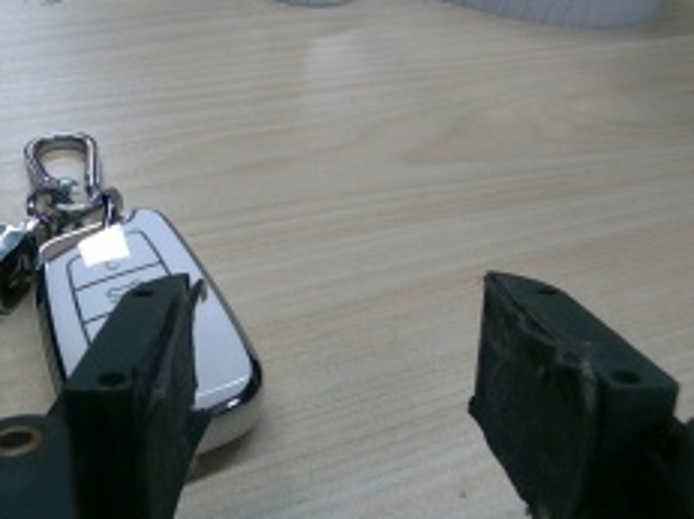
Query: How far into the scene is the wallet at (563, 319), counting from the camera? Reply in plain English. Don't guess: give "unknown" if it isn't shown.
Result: unknown
